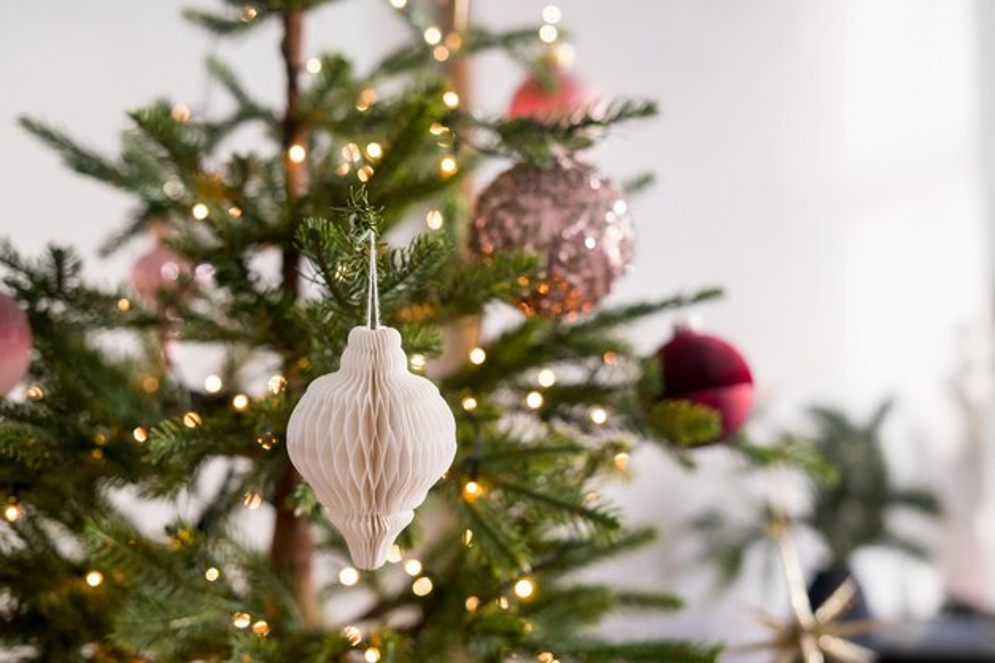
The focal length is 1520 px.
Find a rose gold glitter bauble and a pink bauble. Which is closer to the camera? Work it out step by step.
Rose gold glitter bauble: at (558, 231), depth ≈ 78.3 cm
Pink bauble: at (550, 97), depth ≈ 98.4 cm
Compare the depths: 78.3 < 98.4
Closer: rose gold glitter bauble
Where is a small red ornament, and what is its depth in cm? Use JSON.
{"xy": [708, 379], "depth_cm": 83.6}
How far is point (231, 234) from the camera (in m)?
0.75
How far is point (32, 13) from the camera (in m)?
1.12
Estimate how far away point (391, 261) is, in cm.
67.7
